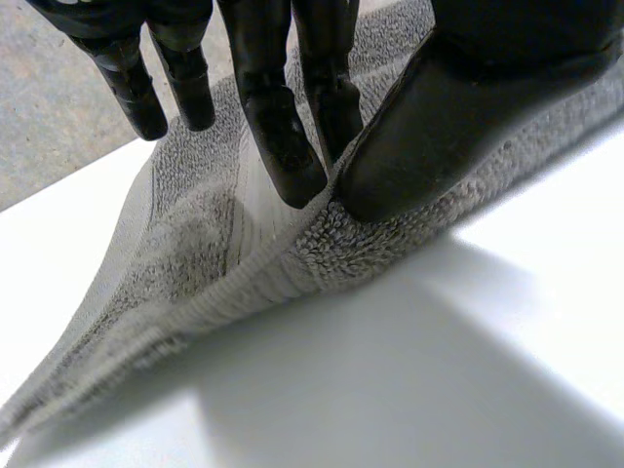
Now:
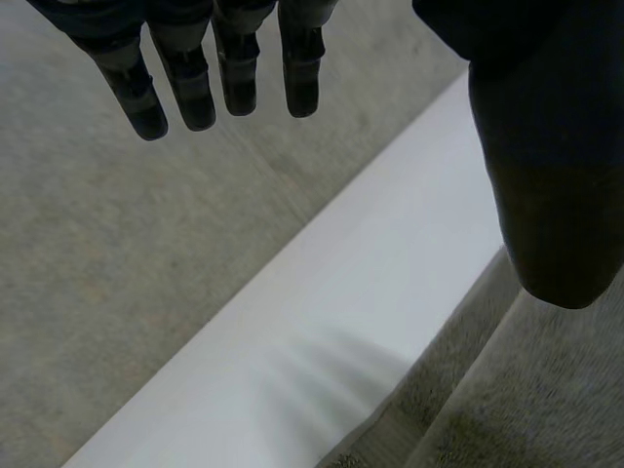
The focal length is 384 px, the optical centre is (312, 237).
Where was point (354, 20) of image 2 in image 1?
out of view
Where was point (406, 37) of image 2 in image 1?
out of view
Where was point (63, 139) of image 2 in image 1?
out of view
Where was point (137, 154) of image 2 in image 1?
out of view
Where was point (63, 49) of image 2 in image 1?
out of view
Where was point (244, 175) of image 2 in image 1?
out of view
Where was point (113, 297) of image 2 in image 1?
[43, 79]
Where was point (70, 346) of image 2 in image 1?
out of view
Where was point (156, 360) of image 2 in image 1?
[81, 157]
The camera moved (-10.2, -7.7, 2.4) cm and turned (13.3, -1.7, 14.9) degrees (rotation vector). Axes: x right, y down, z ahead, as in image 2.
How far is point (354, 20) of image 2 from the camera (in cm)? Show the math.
Same point in image 1: out of view, so can't triangulate
Depth by eye ≈ 69.4 cm
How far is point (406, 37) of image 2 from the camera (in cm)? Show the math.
Same point in image 1: out of view, so can't triangulate
Depth by eye ≈ 74.9 cm
